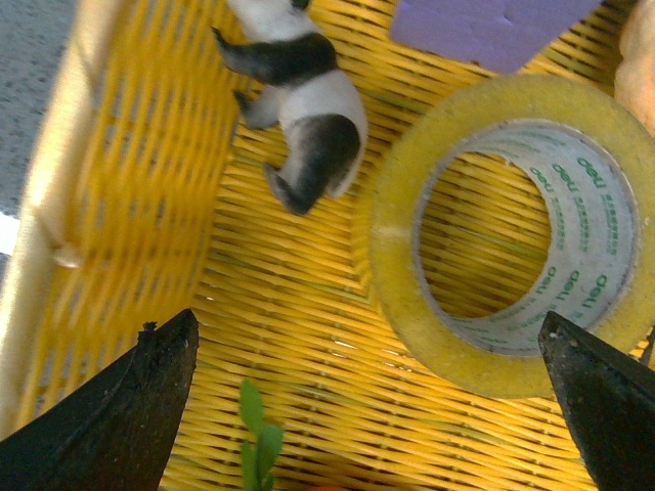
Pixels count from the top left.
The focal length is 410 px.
Tell me whether the yellow basket at x=148, y=198 is left or right of the tape at x=578, y=145 in the image.
Left
Should the gripper move up or down in the image if it needs to get closer to the yellow basket at x=148, y=198?
Up
